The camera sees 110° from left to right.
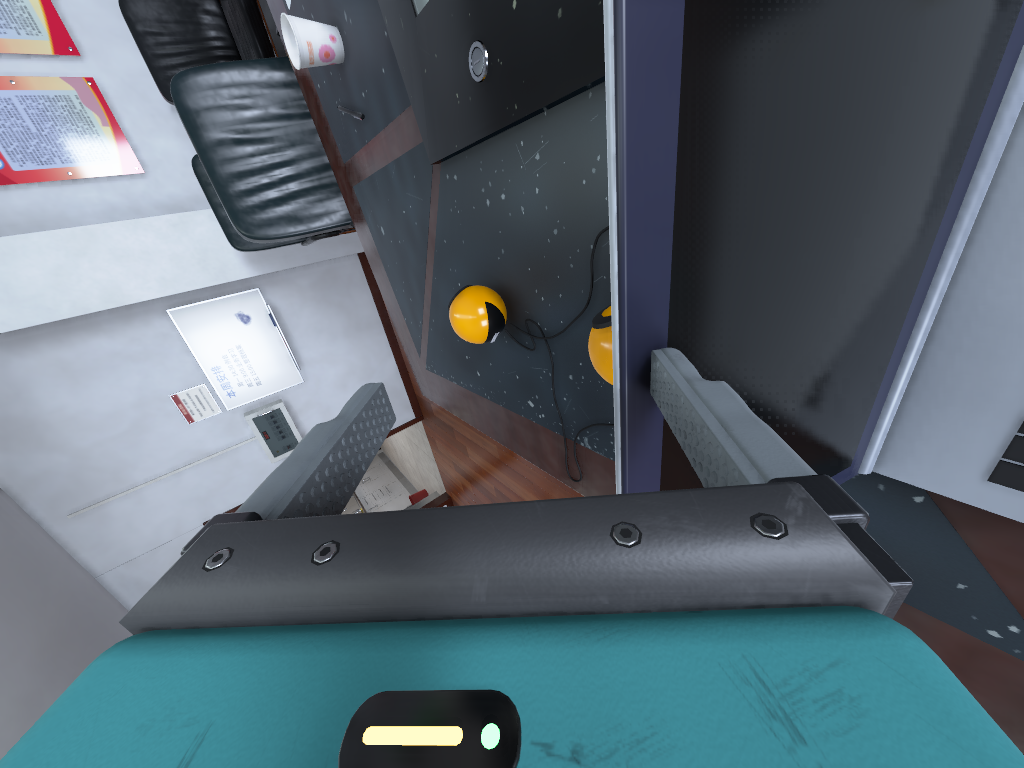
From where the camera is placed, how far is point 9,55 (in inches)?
80.48

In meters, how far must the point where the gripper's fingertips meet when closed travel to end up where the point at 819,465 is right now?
0.232

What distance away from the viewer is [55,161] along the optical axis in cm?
221.1

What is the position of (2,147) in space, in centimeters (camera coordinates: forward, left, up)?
(208.8, 295.3, 137.1)

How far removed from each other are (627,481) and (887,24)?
19.3cm

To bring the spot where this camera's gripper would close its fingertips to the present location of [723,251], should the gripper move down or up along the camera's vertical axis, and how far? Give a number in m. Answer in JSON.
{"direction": "up", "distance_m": 0.052}

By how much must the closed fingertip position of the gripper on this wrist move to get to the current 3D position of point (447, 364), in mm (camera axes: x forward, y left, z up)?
(777, 168, 52)

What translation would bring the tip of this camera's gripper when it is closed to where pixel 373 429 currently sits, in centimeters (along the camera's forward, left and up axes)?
(-1.2, 5.5, -1.6)

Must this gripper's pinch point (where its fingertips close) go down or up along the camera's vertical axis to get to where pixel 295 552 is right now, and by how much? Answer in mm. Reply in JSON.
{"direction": "down", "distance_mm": 28}

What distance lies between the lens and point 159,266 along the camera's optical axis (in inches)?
88.81

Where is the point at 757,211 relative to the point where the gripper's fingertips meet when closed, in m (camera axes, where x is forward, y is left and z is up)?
(-0.017, -0.091, 0.066)

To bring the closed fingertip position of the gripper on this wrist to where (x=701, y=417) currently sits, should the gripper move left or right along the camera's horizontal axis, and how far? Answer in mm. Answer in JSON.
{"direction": "right", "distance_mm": 51}

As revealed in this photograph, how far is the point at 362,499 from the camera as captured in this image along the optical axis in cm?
647.1

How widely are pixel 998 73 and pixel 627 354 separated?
0.214 meters

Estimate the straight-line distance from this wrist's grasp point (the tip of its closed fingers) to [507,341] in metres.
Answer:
0.513

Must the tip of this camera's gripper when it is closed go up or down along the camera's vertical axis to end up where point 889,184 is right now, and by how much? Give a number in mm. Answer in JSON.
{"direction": "up", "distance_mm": 90}

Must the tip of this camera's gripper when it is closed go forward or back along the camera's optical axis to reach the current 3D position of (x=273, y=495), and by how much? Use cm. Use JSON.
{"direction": "back", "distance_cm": 5.6}

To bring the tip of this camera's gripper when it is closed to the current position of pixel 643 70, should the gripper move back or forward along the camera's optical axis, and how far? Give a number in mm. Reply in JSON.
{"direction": "back", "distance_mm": 52}

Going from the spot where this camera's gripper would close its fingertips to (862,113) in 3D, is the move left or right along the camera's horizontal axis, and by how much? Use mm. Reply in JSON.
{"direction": "right", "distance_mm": 133}

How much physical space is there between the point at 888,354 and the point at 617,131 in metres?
0.237
